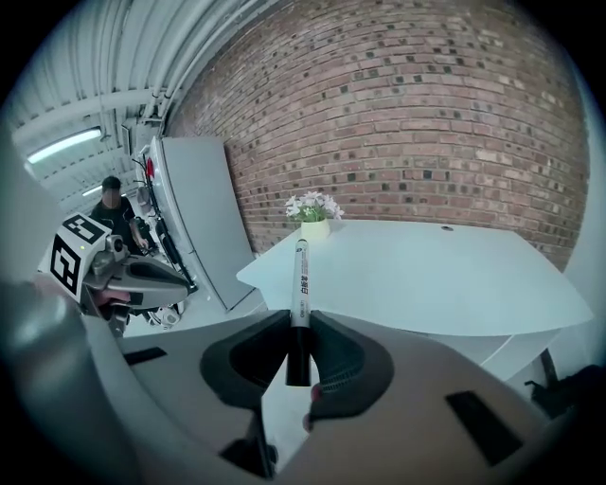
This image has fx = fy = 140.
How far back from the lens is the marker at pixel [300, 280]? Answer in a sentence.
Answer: From the lens, the marker at pixel [300, 280] is about 13.0 cm away.
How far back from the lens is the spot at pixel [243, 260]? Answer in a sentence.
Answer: From the lens, the spot at pixel [243, 260] is about 136.7 cm away.
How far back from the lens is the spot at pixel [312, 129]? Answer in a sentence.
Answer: From the lens, the spot at pixel [312, 129] is about 70.3 cm away.
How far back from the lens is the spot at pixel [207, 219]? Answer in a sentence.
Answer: From the lens, the spot at pixel [207, 219] is about 101.4 cm away.
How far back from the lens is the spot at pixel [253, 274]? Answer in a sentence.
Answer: From the lens, the spot at pixel [253, 274] is about 45.4 cm away.
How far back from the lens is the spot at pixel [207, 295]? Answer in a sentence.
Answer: From the lens, the spot at pixel [207, 295] is about 121.7 cm away.
